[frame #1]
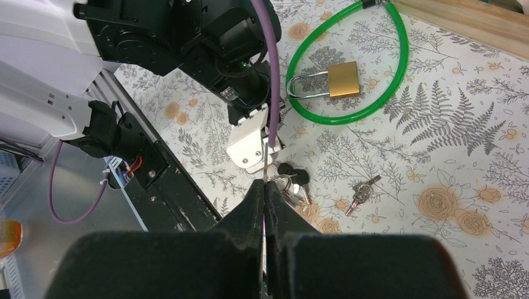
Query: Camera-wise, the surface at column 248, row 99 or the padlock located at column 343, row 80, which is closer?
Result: The surface at column 248, row 99
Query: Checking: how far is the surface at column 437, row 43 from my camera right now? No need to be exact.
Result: About 39 cm
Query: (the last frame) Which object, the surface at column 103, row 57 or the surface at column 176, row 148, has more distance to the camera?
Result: The surface at column 176, row 148
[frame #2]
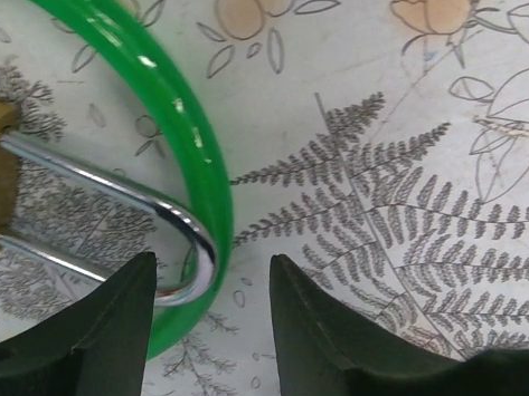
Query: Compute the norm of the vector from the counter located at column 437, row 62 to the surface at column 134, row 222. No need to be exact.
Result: About 10 cm
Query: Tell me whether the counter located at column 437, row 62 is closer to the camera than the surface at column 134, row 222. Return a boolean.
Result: True
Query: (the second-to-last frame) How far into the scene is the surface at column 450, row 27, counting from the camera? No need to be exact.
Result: About 38 cm
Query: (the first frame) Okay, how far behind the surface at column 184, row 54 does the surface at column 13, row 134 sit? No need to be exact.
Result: About 42 cm
